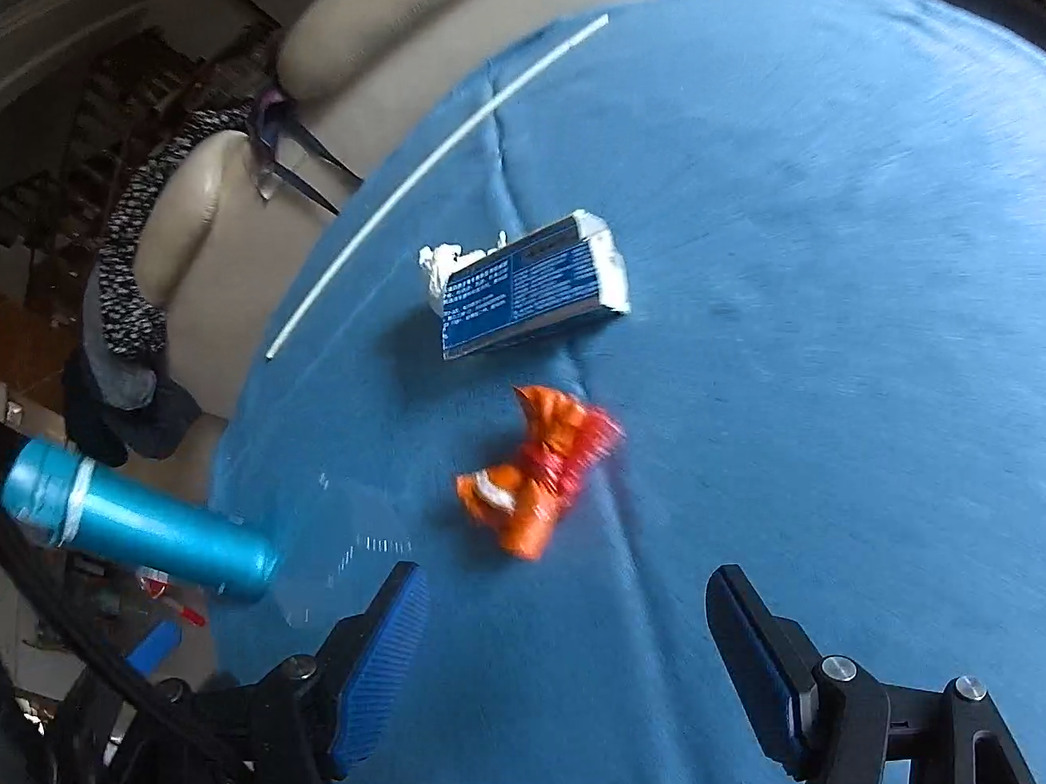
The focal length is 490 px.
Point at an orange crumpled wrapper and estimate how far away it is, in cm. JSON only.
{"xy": [548, 482], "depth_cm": 19.6}
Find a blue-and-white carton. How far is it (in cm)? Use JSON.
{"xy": [532, 294], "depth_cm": 22.1}
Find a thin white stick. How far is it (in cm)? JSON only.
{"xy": [417, 175], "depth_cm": 45.5}
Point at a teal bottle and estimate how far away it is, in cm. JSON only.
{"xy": [149, 530], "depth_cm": 24.3}
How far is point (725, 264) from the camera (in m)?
0.215
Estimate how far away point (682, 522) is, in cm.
18.2
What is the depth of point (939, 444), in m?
0.138
